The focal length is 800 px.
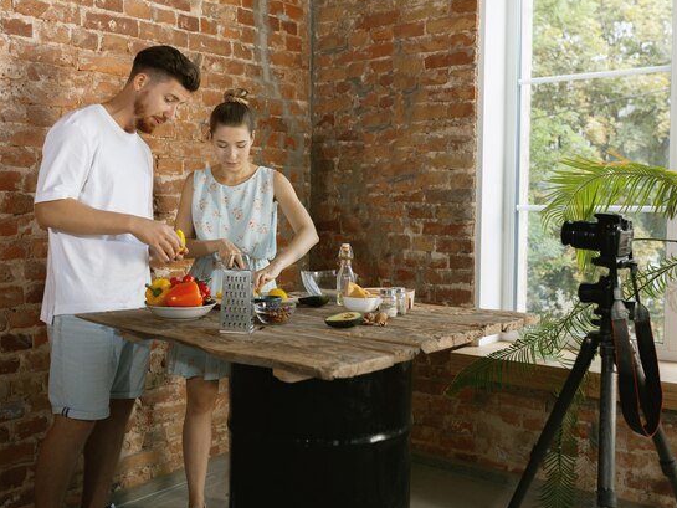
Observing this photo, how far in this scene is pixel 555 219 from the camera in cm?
357

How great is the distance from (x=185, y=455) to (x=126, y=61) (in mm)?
1721

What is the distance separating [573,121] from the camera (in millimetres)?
3857

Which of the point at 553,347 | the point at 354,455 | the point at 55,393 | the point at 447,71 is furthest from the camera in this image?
the point at 447,71

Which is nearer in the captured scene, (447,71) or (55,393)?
(55,393)

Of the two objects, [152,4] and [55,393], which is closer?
[55,393]

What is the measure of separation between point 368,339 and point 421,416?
195 cm

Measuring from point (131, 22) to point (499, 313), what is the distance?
81.4 inches

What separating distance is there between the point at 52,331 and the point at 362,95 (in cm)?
217

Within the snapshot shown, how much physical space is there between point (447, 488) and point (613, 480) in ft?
4.53

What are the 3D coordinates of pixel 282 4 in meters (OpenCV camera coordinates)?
(-0.30, -1.36, 4.36)

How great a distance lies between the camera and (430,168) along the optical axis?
160 inches

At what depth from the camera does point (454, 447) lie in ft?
13.2

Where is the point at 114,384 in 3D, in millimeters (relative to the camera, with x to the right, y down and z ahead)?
(-855, 499, 3071)

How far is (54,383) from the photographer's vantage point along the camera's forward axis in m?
2.87

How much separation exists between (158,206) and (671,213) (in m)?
2.22

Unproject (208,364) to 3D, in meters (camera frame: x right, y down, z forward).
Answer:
(-0.50, 0.42, 3.08)

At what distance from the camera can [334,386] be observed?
92.6 inches

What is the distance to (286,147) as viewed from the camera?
442 centimetres

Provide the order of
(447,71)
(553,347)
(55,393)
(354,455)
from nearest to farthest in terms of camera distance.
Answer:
(354,455)
(55,393)
(553,347)
(447,71)

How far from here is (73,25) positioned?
11.0ft

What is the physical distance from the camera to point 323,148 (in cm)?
451
